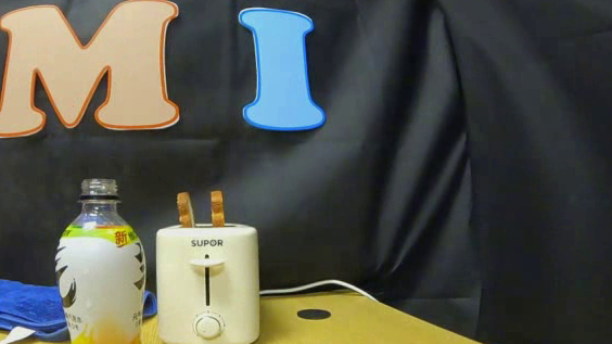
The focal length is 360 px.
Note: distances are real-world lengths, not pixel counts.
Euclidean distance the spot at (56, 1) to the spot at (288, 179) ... 0.621 m
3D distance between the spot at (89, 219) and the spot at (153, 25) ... 0.536 m
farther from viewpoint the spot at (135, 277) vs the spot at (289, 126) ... the spot at (289, 126)
